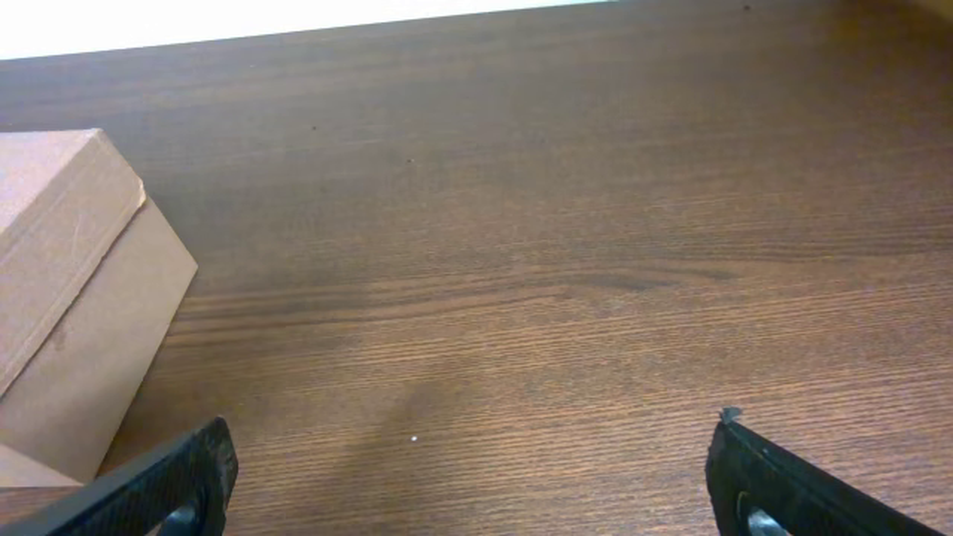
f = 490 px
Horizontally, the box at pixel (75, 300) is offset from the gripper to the left.
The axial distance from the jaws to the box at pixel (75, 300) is 111 millimeters.
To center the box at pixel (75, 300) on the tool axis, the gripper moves 174 millimeters left and 29 millimeters down.
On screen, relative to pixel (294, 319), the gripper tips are lower.
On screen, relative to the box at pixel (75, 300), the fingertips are lower.
